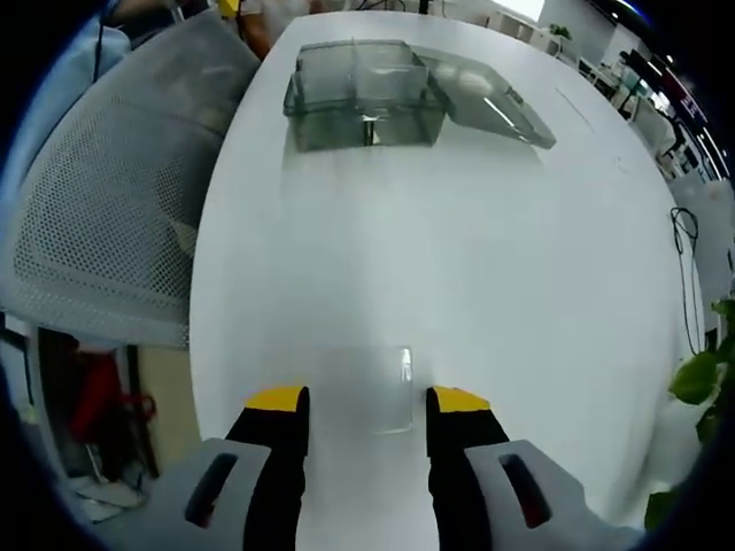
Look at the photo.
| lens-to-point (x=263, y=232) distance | 14.9 cm. |
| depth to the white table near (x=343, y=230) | 14.9 cm. |
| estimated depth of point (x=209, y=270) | 14.0 cm. |
